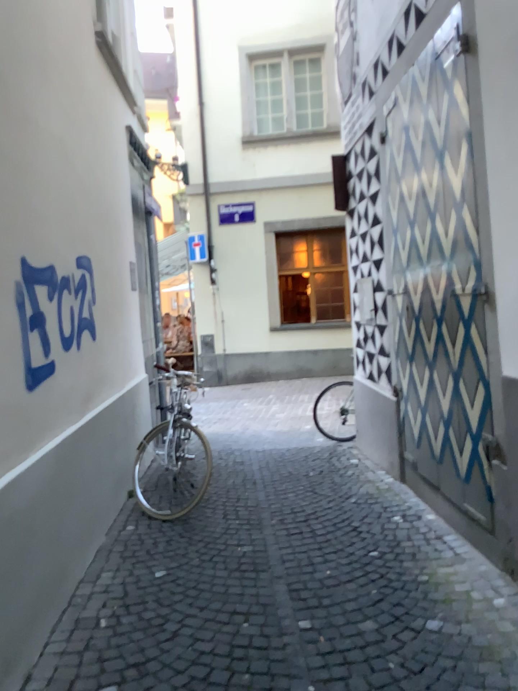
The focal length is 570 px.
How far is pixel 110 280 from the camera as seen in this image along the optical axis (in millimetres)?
4387

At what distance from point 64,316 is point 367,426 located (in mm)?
2739

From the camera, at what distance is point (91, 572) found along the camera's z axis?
3.02 meters

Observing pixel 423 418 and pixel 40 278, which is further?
pixel 423 418

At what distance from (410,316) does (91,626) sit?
2607mm

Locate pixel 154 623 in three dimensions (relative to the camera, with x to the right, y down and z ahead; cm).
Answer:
(-46, 126, 251)

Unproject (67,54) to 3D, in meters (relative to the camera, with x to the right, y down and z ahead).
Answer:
(-1.15, -1.72, 3.42)

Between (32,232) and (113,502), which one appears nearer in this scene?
(32,232)

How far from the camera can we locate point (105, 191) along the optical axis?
4449 mm

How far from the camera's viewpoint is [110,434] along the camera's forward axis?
13.1 ft

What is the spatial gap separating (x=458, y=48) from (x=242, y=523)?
118 inches

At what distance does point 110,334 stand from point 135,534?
1.48m

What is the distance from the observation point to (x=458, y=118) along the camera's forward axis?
278 centimetres

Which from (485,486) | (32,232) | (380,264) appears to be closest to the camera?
(32,232)

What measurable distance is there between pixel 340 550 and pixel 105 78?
4106mm

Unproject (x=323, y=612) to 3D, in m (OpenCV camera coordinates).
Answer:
(0.30, 1.25, 2.58)

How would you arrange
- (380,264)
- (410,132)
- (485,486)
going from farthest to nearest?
1. (380,264)
2. (410,132)
3. (485,486)

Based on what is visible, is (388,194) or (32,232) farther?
(388,194)

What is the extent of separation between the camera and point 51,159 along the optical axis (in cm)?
301

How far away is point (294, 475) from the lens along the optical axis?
4.81m

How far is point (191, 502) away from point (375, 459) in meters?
1.60

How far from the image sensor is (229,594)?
278cm

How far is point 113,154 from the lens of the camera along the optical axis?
4.92 m
